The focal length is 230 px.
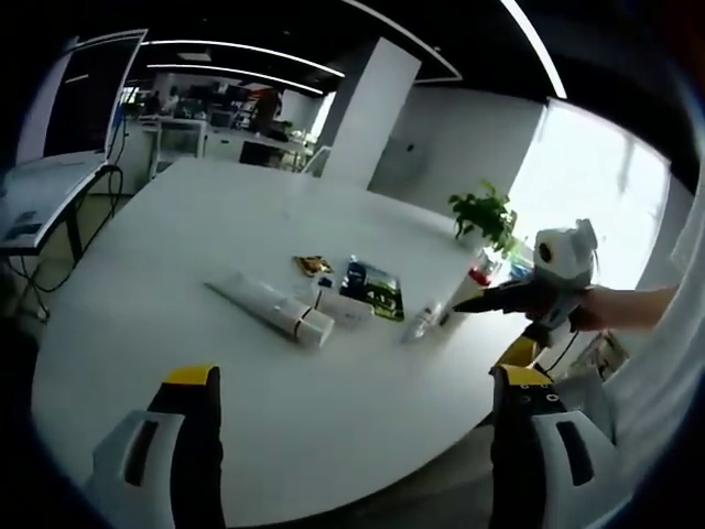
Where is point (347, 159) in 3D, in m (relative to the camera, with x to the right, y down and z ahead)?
(-0.127, -1.366, 2.828)

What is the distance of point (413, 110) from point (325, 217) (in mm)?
3723

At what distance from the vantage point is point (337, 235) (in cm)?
60.3

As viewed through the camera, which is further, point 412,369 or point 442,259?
point 442,259

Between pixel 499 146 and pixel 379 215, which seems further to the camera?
pixel 499 146

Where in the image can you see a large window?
(588, 187)

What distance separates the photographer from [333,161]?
276.3cm

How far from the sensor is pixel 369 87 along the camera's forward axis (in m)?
2.312

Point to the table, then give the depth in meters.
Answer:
(166, 331), 0.194 meters

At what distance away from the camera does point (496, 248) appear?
1019mm

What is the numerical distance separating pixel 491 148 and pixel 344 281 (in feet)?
9.482

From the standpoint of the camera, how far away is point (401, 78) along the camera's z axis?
7.733 ft

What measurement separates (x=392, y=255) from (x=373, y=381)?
1.339 ft

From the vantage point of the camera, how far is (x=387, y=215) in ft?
3.212

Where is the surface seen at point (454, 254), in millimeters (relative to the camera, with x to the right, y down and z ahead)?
(391, -40, 882)

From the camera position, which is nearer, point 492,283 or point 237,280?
point 237,280

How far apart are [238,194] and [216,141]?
71.30 inches

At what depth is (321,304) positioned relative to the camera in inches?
12.67

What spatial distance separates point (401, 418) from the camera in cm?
22.2
